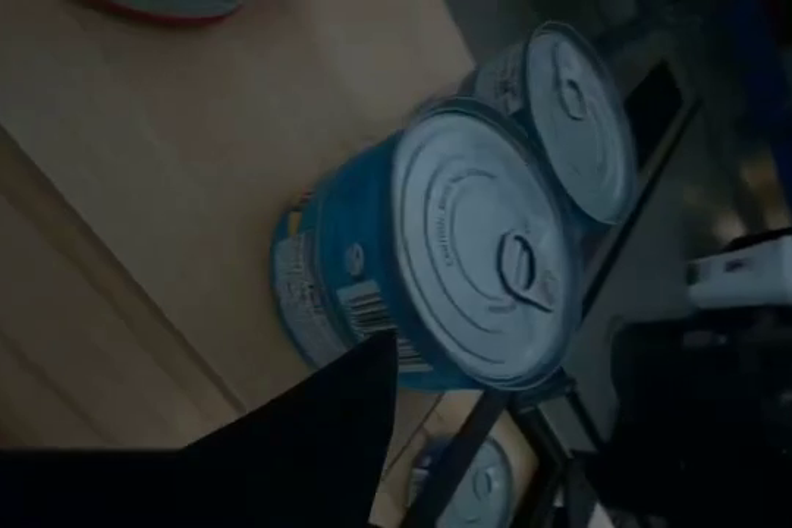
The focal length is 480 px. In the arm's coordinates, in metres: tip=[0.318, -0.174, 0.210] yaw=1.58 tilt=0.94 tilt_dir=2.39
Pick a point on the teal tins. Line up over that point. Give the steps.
Teal tins: pixel (427, 251)
Going straight down, the gripper lands at: (455, 353)
Error right in the image ≈ -0.010 m
Error up in the image ≈ 0.025 m
Image right, in the arm's axes = (cos(yaw), sin(yaw)) = (cos(1.58), sin(1.58)) = (-0.009, 1.000)
Image up, in the arm's axes = (-sin(yaw), cos(yaw)) = (-1.000, -0.009)
Move = error right × image right + error up × image up = -0.010 × (-0.009, 1.000) + 0.025 × (-1.000, -0.009) = (-0.025, -0.010) m
Goal = tip + move = (0.318, -0.174) + (-0.025, -0.010) = (0.293, -0.184) m
Length of the move = √((-0.025)² + (-0.010)²) = 0.027 m
Lined up before moving (within 0.02 m)? 0.027 ≥ 0.02, so no
